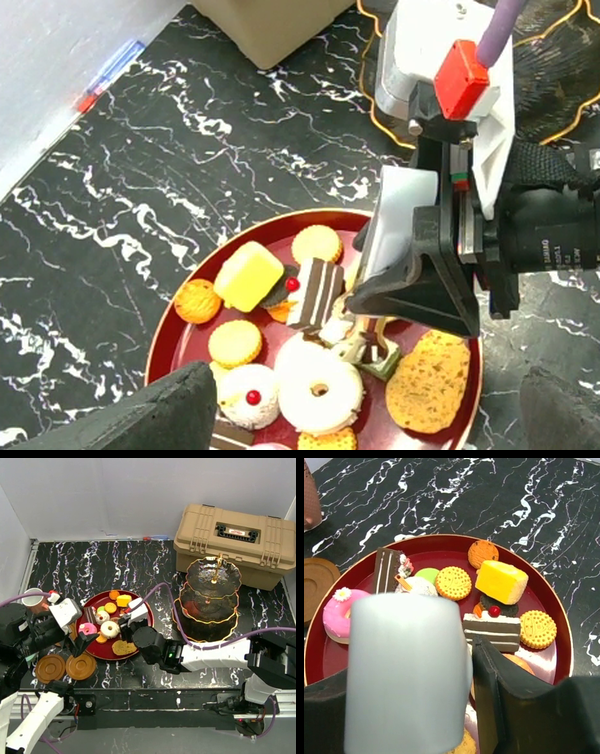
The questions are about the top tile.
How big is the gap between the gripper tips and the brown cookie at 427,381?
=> Looks like 12.2 inches.
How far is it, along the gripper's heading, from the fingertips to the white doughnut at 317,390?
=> 6.4 inches in the pointing direction.
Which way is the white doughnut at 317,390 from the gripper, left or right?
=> left
